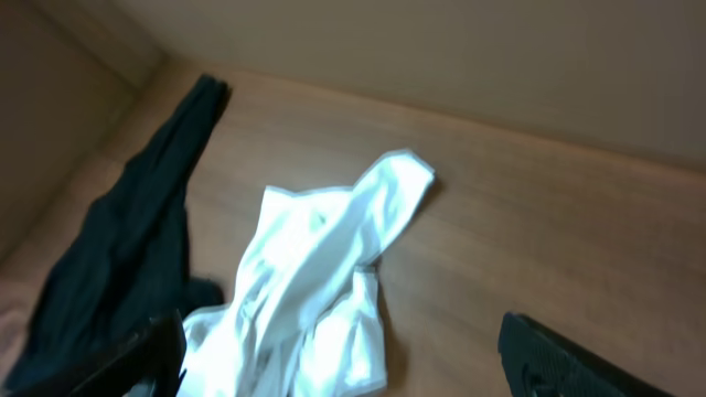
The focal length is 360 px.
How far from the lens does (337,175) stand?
1.575 feet

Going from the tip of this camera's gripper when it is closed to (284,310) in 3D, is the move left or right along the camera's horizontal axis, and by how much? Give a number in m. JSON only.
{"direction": "left", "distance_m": 0.069}

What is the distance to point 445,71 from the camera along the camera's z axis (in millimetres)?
375

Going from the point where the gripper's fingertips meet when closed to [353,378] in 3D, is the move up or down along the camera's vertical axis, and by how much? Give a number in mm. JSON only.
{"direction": "down", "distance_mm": 137}

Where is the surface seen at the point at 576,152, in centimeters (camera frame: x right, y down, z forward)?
(23.7, -4.7, 37.1)

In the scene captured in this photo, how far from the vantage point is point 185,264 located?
51.6 centimetres

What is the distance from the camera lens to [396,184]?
16.65 inches

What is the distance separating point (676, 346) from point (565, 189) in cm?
15.5

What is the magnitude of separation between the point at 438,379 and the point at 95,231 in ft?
2.002

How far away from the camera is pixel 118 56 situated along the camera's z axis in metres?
0.775

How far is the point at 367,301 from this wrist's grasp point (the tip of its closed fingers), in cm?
28.8

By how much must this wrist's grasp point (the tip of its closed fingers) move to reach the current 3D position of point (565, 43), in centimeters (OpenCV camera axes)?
(16.3, -15.1, 17.3)

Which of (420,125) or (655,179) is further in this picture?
(420,125)

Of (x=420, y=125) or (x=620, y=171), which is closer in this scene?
(x=620, y=171)

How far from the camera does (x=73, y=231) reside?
0.671 metres

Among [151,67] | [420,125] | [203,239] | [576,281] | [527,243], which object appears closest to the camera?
[576,281]

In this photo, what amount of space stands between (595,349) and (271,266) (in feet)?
1.089

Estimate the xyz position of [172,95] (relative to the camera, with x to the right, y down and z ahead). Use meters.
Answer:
(-0.368, -0.213, 0.741)

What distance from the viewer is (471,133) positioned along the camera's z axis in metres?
0.429

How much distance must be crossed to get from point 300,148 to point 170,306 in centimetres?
28.0

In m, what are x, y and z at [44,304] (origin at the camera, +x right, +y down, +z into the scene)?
(-0.516, 0.182, 0.599)

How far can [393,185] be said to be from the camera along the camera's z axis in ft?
1.385

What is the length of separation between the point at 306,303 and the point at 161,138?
0.446m

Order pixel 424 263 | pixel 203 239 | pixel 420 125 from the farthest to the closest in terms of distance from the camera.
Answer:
pixel 203 239
pixel 420 125
pixel 424 263

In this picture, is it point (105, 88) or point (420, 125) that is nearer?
point (420, 125)

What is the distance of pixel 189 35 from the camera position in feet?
2.176

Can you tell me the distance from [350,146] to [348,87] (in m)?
0.100
